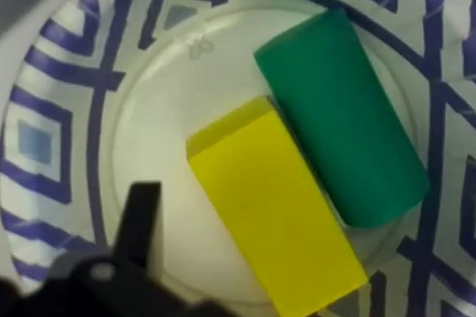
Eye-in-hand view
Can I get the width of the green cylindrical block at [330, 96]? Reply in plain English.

The span of the green cylindrical block at [330, 96] from edge to edge is 3.0 cm.

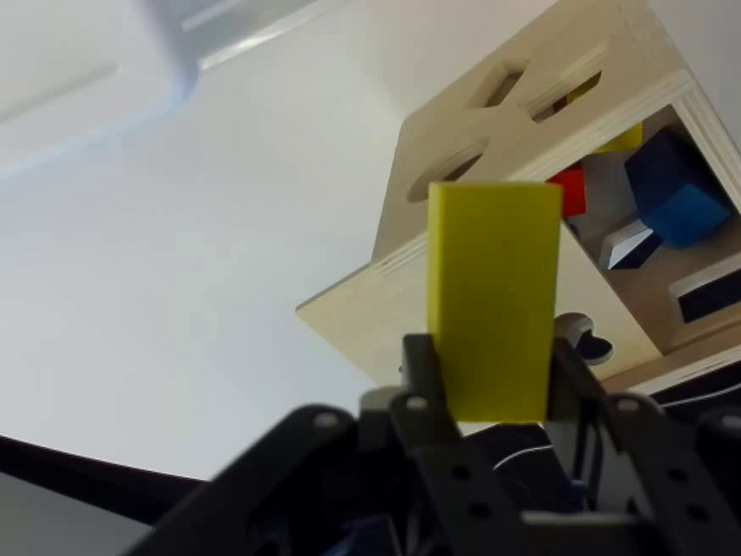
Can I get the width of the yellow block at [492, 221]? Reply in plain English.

The span of the yellow block at [492, 221] from edge to edge is 3.1 cm.

